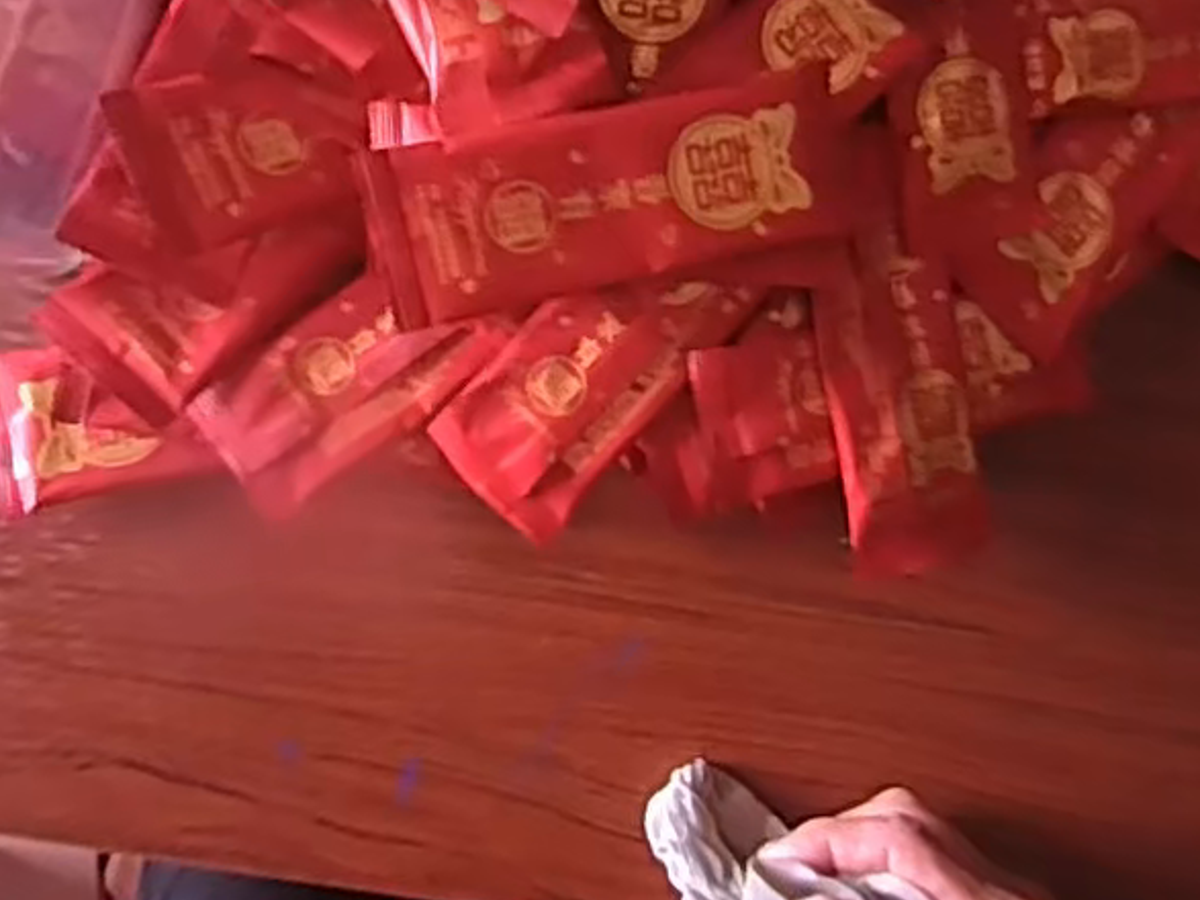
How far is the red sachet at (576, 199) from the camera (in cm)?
37.2
